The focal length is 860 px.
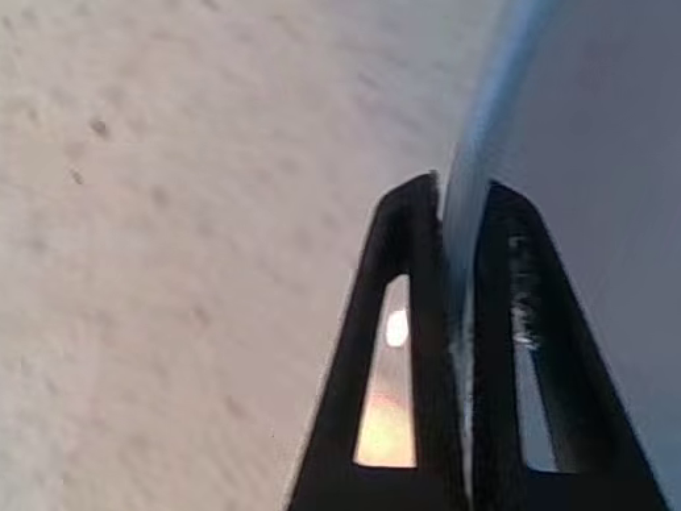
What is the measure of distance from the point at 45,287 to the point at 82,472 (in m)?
0.05

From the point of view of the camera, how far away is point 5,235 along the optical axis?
0.17 meters

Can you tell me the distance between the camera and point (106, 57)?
149 mm

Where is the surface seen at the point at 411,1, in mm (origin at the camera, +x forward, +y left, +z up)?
(151, -13, 45)

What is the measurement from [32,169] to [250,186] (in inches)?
1.61

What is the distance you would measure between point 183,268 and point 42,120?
41mm

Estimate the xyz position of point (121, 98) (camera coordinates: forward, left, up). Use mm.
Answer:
(155, 39, 28)

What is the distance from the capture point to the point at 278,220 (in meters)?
0.17

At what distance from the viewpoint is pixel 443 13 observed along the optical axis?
152 mm

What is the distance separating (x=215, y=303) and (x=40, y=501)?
0.07 m

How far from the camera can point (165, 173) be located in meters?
0.17

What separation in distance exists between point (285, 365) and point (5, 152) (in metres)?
0.07

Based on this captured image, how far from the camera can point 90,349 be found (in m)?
0.19

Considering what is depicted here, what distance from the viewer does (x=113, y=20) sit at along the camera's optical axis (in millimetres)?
146

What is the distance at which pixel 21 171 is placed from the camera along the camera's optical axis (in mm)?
160

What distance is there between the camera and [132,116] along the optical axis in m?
0.16

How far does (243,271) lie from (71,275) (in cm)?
3.5

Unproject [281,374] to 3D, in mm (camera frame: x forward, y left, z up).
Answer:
(196, 13, -27)
